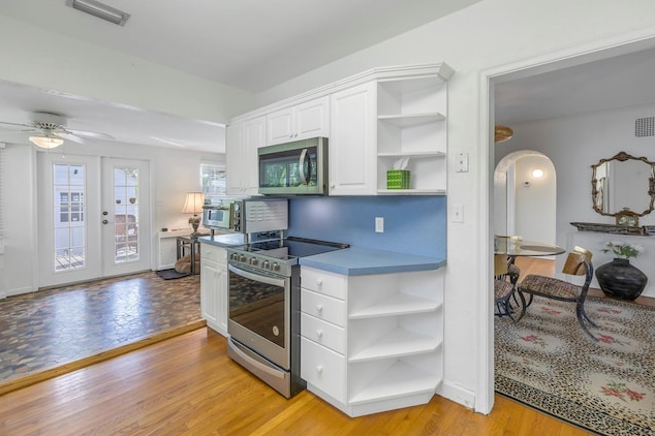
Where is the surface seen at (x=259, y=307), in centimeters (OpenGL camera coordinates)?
(-52, -68, -236)

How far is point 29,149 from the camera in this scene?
4.41 metres

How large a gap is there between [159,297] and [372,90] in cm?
393

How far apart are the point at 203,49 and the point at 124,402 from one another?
8.70 feet

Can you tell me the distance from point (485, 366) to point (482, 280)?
0.54m

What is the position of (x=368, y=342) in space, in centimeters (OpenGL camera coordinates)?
(27, -83, -204)

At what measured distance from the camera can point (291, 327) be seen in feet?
6.99

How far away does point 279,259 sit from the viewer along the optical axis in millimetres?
2161

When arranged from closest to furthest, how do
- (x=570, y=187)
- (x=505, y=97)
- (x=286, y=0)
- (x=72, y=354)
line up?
(x=286, y=0), (x=72, y=354), (x=505, y=97), (x=570, y=187)

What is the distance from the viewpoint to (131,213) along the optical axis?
5565 mm

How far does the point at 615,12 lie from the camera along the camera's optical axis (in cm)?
149

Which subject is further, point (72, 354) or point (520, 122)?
point (520, 122)

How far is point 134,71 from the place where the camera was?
2.63 m

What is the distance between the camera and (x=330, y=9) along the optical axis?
6.46ft

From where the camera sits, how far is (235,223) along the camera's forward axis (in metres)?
2.73

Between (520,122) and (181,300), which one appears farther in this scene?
(520,122)

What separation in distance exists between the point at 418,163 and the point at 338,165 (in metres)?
0.58

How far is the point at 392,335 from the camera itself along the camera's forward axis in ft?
7.17

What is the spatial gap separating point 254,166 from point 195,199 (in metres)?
3.56

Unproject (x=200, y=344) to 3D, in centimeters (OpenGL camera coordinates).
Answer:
(-119, -119, -289)

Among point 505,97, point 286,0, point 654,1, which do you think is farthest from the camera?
point 505,97

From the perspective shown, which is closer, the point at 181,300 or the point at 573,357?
the point at 573,357

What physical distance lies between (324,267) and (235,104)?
2.29 meters
